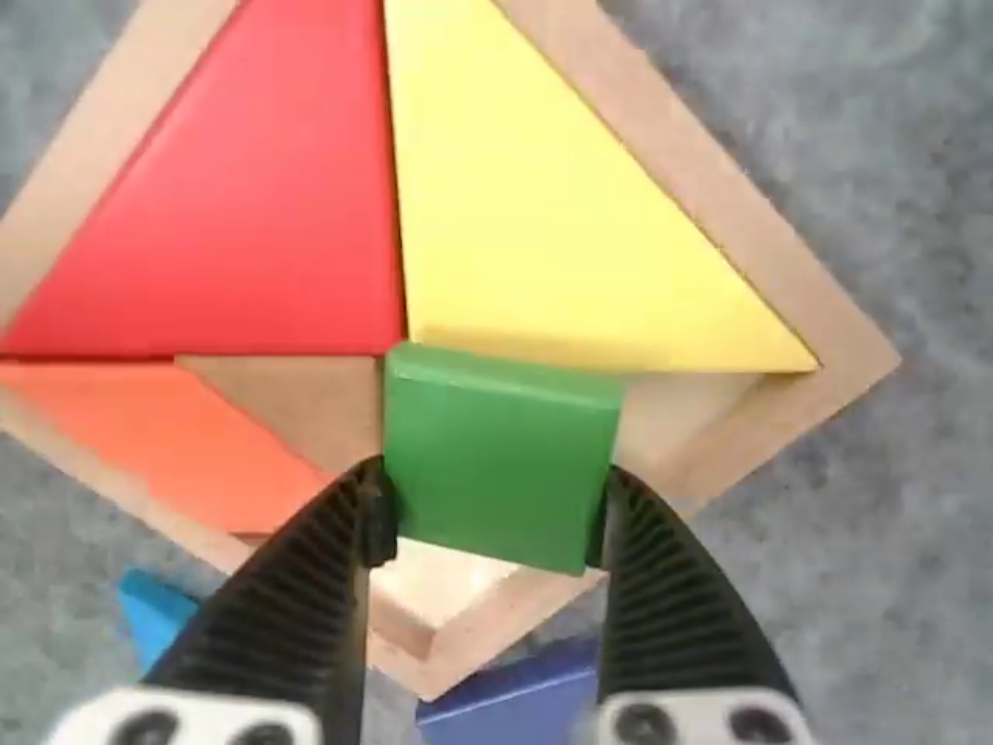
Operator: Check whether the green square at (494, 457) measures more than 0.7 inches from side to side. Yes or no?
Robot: Yes
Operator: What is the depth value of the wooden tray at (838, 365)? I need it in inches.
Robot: 4.8
